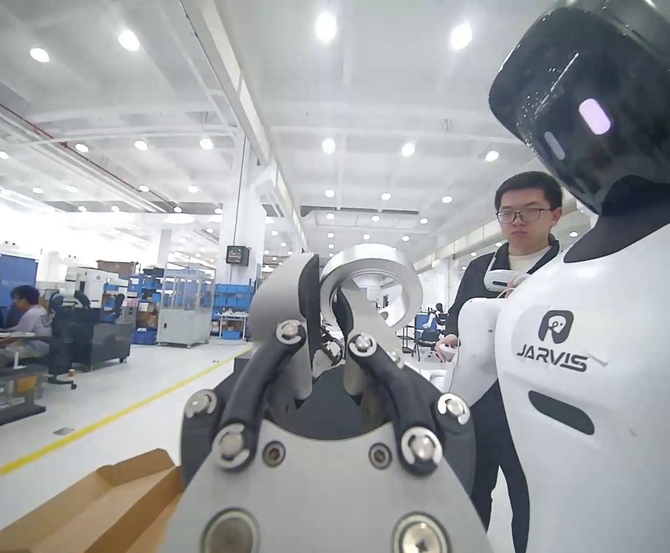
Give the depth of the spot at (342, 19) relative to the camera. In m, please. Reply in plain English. 3.27 meters or so.
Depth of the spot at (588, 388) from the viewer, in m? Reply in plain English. Maybe 0.17 meters.
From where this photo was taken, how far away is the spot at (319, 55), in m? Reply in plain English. 3.78 meters or so.
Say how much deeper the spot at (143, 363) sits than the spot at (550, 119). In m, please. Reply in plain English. By about 3.85 meters.
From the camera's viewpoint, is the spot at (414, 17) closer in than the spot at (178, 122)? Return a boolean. true
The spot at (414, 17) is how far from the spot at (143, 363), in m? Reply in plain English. About 6.67 meters apart.
